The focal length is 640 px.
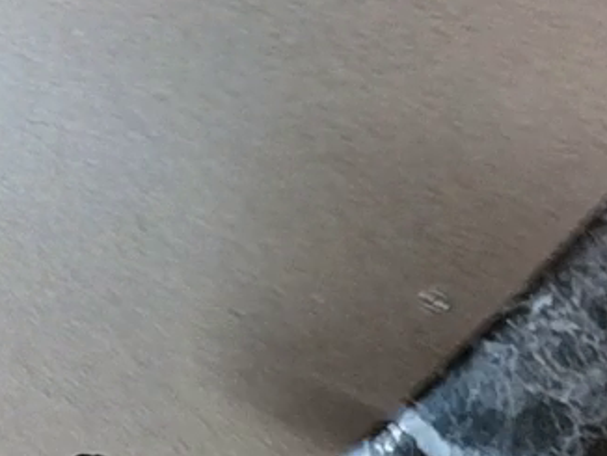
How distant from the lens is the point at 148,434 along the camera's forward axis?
5.63 inches

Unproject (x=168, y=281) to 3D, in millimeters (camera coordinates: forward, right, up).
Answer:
(131, -28, -11)

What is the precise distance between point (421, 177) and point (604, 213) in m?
0.035

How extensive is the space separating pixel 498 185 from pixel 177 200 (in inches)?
2.45

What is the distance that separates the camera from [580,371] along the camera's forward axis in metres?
0.105

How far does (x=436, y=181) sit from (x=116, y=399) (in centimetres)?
8.9

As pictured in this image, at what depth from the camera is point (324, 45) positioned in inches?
4.54

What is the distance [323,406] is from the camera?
5.11 inches

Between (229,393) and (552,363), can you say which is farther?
(229,393)

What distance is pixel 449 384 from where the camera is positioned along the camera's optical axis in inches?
4.78

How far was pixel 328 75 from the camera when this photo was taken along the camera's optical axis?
0.380ft

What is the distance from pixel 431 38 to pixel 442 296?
0.157ft

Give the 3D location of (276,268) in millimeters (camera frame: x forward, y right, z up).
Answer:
(125, -5, -8)

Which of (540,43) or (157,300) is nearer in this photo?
(540,43)

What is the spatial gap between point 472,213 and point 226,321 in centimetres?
5.4

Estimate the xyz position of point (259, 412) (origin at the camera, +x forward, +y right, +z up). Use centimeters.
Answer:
(13.4, -1.0, -4.0)

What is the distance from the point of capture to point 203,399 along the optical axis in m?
0.136

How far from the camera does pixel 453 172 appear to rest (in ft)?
0.367

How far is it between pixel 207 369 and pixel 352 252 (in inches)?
1.64

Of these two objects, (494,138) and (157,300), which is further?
(157,300)

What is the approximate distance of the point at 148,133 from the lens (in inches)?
4.97
